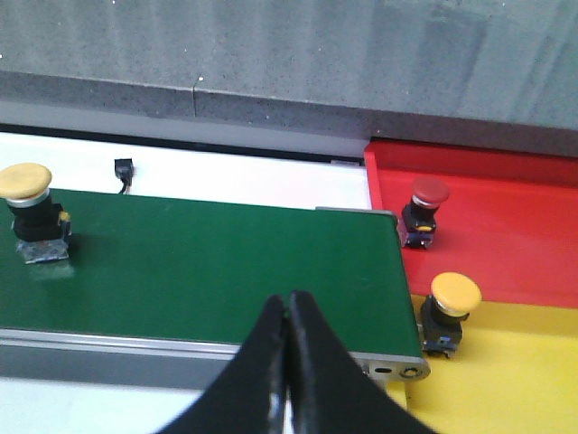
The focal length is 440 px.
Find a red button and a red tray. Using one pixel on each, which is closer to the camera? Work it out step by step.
Red button: pixel (430, 189), depth ≈ 44.7 cm
Red tray: pixel (507, 234), depth ≈ 51.5 cm
Comparison: 44.7 < 51.5
Answer: red button
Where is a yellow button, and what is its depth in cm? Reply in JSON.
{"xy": [24, 180], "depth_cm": 31.4}
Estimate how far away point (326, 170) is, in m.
0.59
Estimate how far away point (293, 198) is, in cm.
53.9
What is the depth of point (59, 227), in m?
0.34
